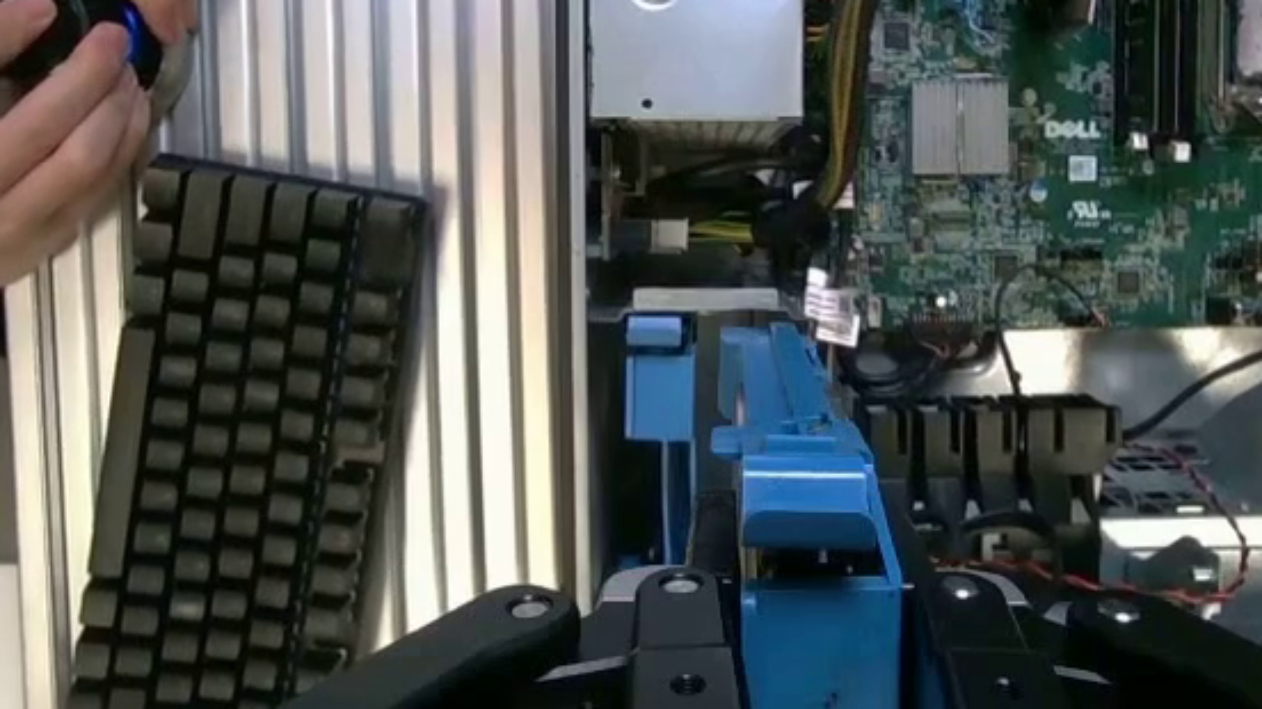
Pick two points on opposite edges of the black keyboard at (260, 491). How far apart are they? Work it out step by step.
Real size ≈ 12.2 cm
Edge pixels: (102, 467), (371, 508)
Size in the image = √((371 − 102)² + (508 − 467)²) = 272 px
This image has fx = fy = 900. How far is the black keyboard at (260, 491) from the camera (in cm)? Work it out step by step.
Distance = focal length × real size / size in the image = 900 × 12.2 / 272 = 40.4 cm
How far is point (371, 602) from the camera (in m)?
0.433
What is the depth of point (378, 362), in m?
0.402
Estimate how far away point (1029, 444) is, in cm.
34.7
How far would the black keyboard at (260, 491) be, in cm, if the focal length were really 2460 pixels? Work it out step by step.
Distance = focal length × real size / size in the image = 2460 × 12.2 / 272 = 110.3 cm
